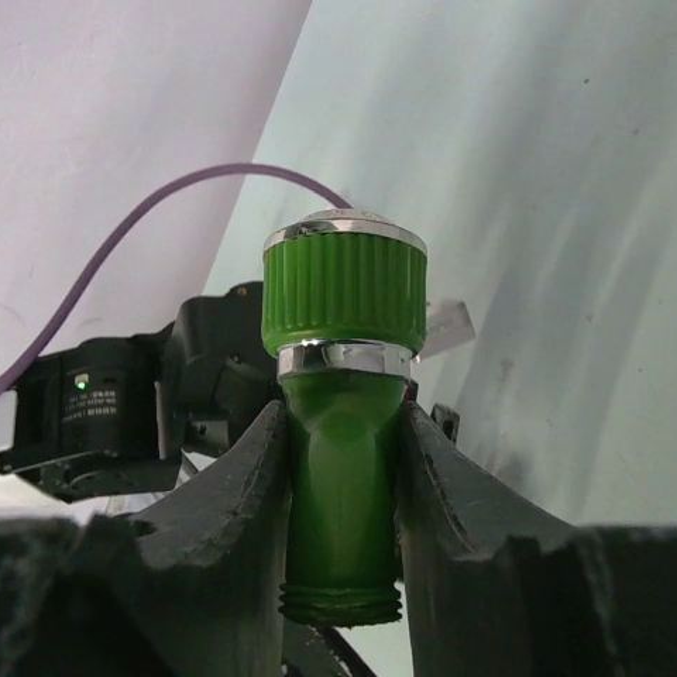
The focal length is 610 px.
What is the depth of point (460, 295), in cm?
50.6
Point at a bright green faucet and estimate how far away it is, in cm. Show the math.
Pixel: (344, 261)
Edges: (344, 210), (344, 625)
Size in pixels = 625 − 210 = 415 px
Physical size ≈ 8.1 cm
Depth = focal length × physical size ÷ size in pixels = 610 × 8.1 ÷ 415 = 11.9 cm
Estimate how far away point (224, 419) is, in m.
0.316
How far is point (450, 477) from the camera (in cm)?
9.4
